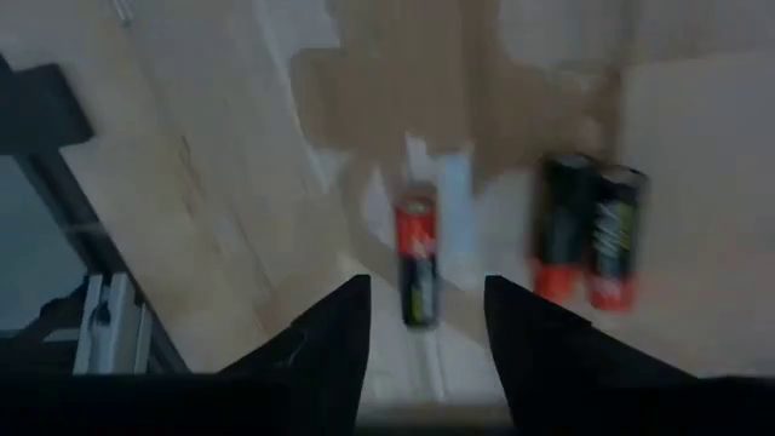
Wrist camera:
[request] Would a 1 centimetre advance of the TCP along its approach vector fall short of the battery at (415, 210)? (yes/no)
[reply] Yes.
